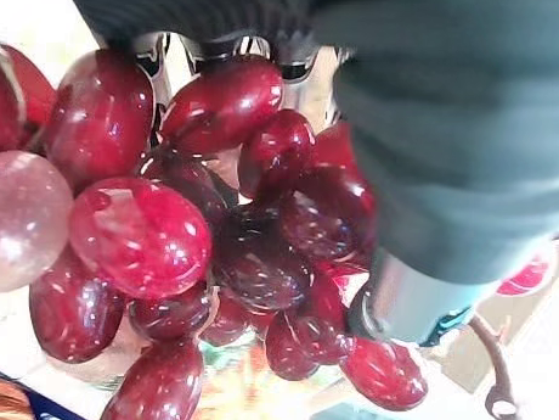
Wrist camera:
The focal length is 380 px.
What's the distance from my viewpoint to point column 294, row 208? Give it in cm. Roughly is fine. 9
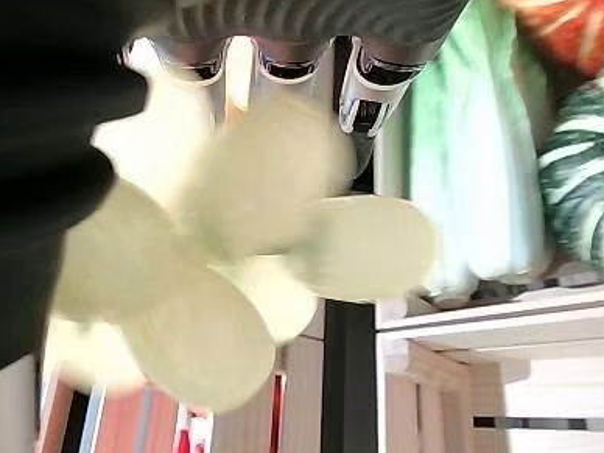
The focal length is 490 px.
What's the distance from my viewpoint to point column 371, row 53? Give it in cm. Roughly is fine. 13
